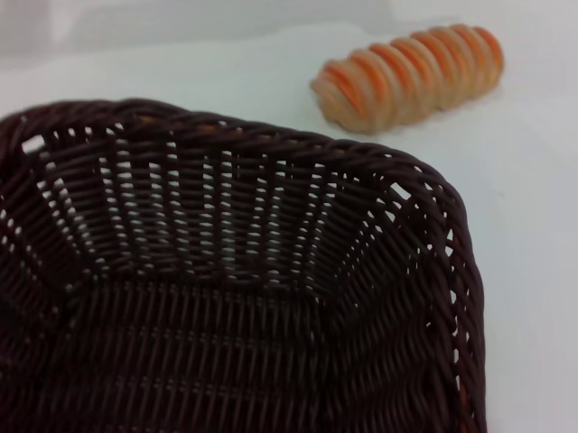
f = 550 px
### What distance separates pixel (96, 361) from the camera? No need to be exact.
0.30 m

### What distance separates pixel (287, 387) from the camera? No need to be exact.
0.30 m

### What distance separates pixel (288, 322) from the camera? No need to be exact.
0.32 m

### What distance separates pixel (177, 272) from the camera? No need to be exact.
0.32 m

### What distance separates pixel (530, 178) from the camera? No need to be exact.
0.40 m

